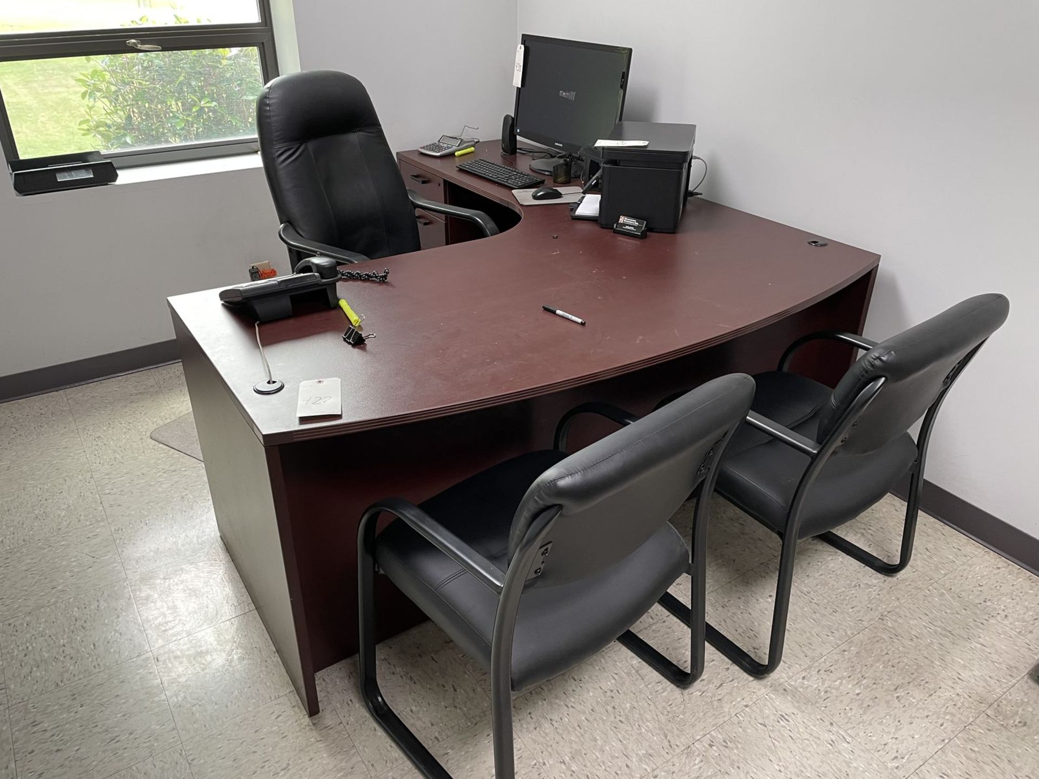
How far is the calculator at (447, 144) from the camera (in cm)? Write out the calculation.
Endpoints: (418, 152), (474, 138)
Real span ≈ 25.5 cm
Span in the image = sqrt((474 - 418)^2 + (152 - 138)^2) = 58 px
Focal length ≈ 760 px
Depth = focal length * real span / span in the image = 760 * 25.5 / 58 = 334.1 cm
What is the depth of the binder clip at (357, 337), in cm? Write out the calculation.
Endpoints: (347, 327), (375, 336)
Real span ≈ 6.5 cm
Span in the image = sqrt((375 - 347)^2 + (336 - 327)^2) = 29 px
Depth = focal length * real span / span in the image = 760 * 6.5 / 29 = 170.3 cm
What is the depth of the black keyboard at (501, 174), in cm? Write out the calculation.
Endpoints: (463, 162), (538, 187)
Real span ≈ 31.0 cm
Span in the image = sqrt((538 - 463)^2 + (187 - 162)^2) = 79 px
Depth = focal length * real span / span in the image = 760 * 31.0 / 79 = 298.2 cm
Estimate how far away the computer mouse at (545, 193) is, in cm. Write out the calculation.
Endpoints: (531, 193), (562, 193)
Real span ≈ 10.9 cm
Span in the image = 562 - 531 = 31 px
Depth = focal length * real span / span in the image = 760 * 10.9 / 31 = 267.2 cm
